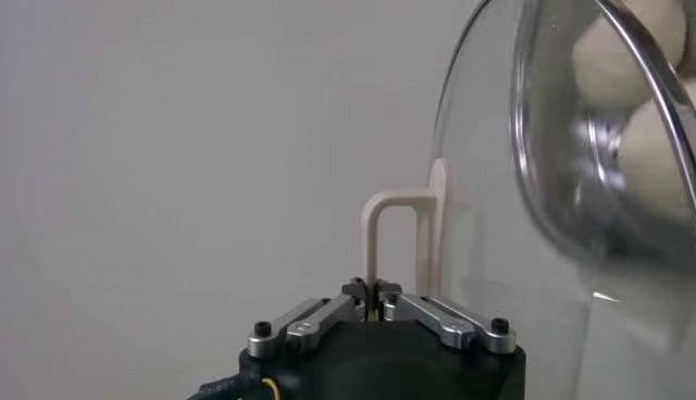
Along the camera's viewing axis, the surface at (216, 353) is 60.2cm out.
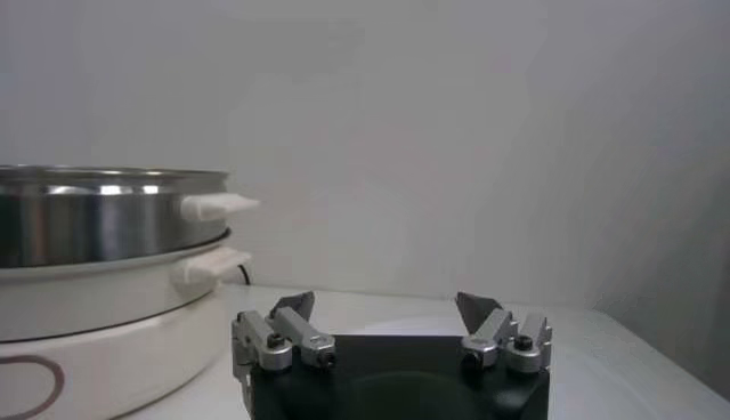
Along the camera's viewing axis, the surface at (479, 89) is 63.5cm out.
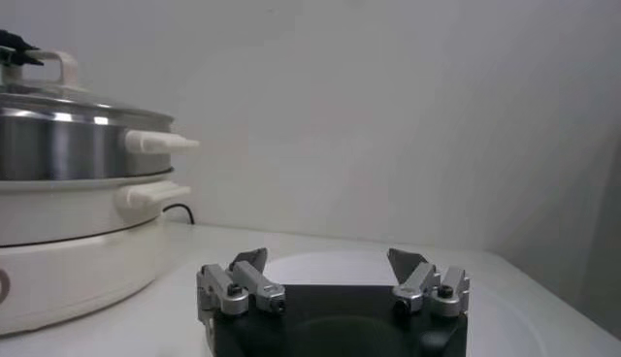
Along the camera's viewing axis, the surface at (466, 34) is 60.8cm out.
